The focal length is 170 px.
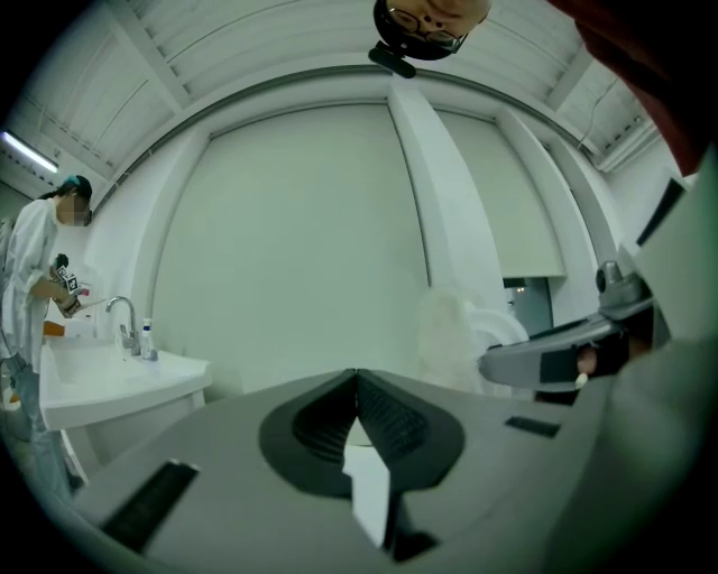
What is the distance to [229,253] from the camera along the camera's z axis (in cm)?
64.1

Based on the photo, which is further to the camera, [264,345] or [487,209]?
[487,209]

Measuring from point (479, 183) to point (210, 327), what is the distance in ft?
5.03

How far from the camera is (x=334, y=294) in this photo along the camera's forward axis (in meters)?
0.63

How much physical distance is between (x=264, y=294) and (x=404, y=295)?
545mm

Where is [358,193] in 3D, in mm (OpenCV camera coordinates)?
(-13, -448, 738)

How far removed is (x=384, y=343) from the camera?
0.59 meters

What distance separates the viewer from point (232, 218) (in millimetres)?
686

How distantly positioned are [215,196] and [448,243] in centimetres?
120.1

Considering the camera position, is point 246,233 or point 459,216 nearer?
point 459,216

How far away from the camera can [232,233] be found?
2.184 feet

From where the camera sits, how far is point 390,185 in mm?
756

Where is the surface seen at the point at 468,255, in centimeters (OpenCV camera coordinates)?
(36.3, -11.2, 51.2)

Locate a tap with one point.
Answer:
(131, 338)

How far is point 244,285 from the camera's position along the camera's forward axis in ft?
2.00

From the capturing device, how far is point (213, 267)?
624mm

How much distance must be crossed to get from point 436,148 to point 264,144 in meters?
1.06

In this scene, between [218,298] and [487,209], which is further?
[487,209]
